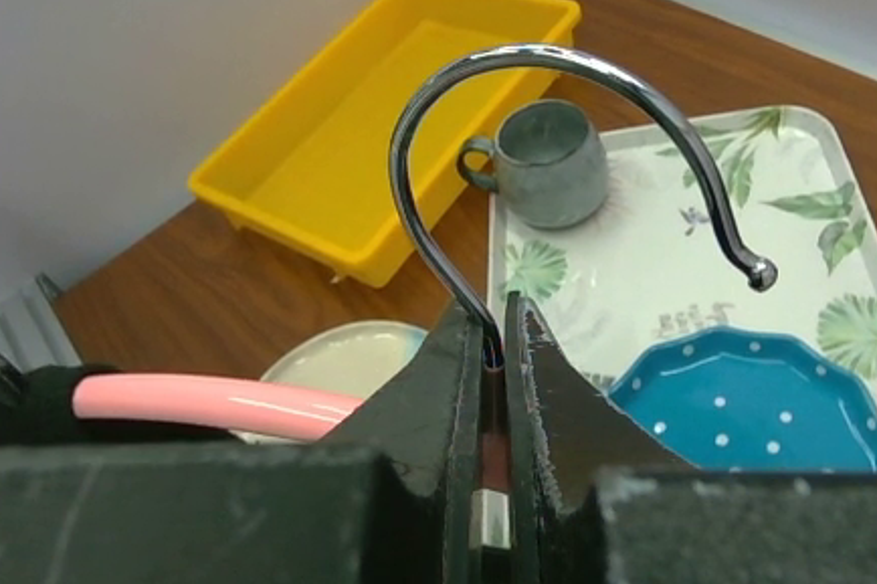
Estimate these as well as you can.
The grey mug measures 98 millimetres across.
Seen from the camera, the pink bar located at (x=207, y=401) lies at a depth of 165 millimetres.
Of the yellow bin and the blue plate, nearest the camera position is the blue plate.
